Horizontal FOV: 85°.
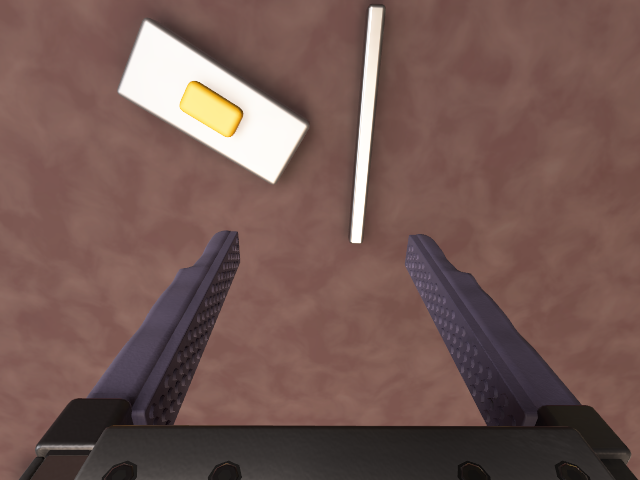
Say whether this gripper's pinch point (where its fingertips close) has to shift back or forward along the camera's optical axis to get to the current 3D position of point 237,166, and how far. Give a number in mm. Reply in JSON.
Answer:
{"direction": "forward", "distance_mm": 185}

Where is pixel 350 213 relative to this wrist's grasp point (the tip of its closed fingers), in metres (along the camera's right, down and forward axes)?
(0.030, -0.032, 0.198)

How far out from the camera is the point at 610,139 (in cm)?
35.0

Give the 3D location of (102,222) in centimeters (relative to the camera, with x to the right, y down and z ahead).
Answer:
(-23.5, -1.9, 37.4)

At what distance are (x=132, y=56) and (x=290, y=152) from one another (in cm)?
15.2

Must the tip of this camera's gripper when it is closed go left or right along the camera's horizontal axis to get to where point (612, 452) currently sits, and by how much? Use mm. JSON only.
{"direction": "right", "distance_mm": 54}

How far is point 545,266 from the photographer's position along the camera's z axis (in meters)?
0.41

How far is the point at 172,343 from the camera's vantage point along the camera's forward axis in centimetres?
9.2

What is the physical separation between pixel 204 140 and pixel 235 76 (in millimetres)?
63

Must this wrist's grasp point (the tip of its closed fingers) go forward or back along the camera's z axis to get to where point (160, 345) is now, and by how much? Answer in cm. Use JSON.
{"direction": "back", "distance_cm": 7.8}

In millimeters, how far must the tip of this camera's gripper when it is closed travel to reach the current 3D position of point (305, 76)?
219

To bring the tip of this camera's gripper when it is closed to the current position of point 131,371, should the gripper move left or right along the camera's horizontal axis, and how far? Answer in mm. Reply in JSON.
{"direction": "left", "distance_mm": 46}

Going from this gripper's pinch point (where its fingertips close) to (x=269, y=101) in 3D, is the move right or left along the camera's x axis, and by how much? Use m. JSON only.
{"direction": "left", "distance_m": 0.047}

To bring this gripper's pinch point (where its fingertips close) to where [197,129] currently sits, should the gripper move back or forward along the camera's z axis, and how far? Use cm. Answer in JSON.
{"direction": "forward", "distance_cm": 14.7}

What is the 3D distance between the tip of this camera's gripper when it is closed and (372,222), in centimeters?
22.1

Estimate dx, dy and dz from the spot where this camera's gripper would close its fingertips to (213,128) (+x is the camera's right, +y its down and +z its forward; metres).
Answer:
(-0.094, -0.100, 0.131)

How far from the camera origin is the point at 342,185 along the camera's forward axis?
36.4 cm

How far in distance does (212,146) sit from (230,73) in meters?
0.07

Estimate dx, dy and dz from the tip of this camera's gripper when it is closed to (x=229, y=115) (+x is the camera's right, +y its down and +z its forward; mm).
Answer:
(-78, -110, 126)

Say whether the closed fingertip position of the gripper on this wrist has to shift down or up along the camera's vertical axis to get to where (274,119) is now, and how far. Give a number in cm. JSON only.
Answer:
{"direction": "up", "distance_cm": 11.3}
